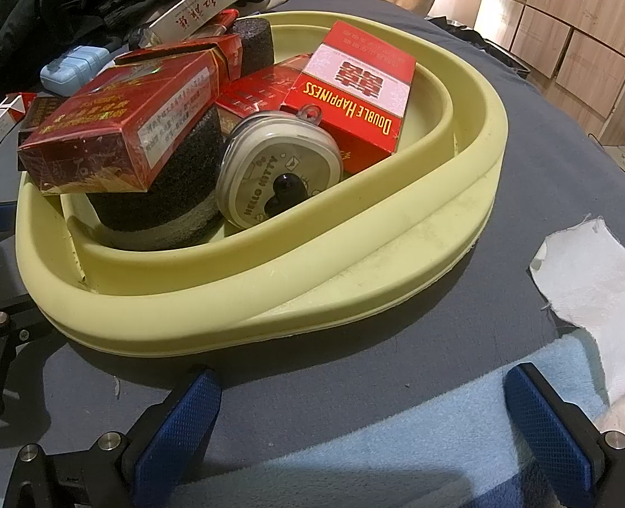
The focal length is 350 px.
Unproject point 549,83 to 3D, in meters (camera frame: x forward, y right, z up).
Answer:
(1.272, 1.122, 0.871)

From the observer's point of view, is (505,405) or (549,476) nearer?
(549,476)

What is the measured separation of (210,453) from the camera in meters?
0.10

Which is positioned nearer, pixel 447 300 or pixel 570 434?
pixel 570 434

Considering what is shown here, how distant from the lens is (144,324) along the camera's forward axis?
91mm

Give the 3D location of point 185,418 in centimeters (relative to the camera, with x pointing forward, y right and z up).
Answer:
(8.5, -3.7, -4.5)

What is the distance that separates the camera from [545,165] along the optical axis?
0.19 metres

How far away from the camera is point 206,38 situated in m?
0.13

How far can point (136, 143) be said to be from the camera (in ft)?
0.28

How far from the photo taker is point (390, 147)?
5.48 inches

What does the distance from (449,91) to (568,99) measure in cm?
163.0

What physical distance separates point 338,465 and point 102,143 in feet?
0.38

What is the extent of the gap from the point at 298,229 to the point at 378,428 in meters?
0.07

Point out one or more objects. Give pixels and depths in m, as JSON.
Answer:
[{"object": "red Double Happiness box", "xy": [359, 92], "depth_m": 0.147}, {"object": "blue blanket", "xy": [302, 490], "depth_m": 0.087}, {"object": "basin", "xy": [302, 278], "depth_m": 0.095}, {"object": "round white Hello Kitty case", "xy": [277, 177], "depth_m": 0.127}, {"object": "white cloth", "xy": [611, 300], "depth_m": 0.115}]

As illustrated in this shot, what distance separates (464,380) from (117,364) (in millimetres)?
135

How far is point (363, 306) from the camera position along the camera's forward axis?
95mm

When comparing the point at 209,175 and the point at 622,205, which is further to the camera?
the point at 622,205

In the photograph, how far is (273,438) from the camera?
0.10m
